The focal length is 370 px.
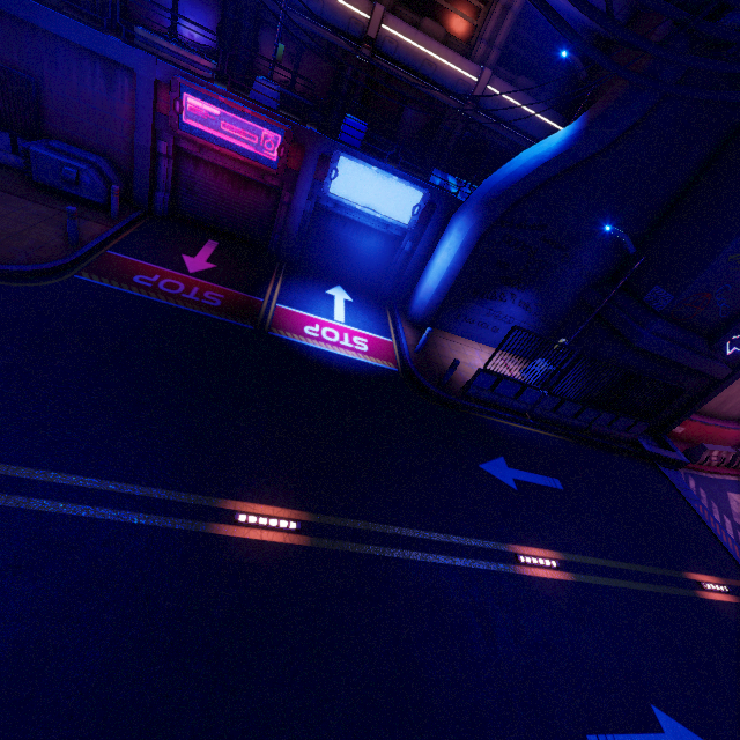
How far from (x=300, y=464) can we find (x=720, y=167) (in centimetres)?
1596

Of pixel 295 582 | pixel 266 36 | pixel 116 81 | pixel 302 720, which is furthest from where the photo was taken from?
pixel 266 36

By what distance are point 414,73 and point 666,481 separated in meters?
19.6

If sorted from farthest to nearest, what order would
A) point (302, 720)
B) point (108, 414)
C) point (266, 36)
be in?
point (266, 36), point (108, 414), point (302, 720)

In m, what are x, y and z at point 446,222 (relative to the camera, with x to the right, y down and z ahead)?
(3.10, -5.94, 14.91)

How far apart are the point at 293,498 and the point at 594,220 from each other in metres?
13.9

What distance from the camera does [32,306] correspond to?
332 inches

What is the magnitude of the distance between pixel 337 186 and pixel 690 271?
12.2 metres

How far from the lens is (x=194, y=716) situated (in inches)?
181

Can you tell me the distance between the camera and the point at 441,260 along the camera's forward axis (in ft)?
45.4

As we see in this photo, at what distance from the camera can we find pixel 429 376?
495 inches

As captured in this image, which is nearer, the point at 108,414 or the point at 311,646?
the point at 311,646

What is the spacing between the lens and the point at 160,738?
4348 millimetres

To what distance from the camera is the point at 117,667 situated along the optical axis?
183 inches

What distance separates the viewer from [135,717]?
173 inches

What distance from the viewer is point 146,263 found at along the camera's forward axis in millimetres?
11453

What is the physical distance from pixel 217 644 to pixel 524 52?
23140 millimetres

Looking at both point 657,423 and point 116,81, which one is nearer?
point 116,81

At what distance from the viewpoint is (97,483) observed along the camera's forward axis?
6.16 m

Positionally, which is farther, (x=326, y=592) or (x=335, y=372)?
(x=335, y=372)

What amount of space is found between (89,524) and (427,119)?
66.4 ft

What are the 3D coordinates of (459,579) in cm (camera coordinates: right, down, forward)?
(180, 421, 743)

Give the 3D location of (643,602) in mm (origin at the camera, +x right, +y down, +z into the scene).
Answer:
(6559, 5588, 8875)
